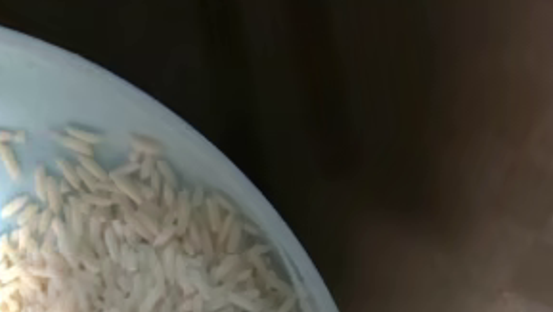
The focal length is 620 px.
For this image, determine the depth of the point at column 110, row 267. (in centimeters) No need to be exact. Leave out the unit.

12

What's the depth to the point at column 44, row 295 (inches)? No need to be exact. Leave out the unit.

5

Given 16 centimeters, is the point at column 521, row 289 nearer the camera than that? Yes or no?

Yes

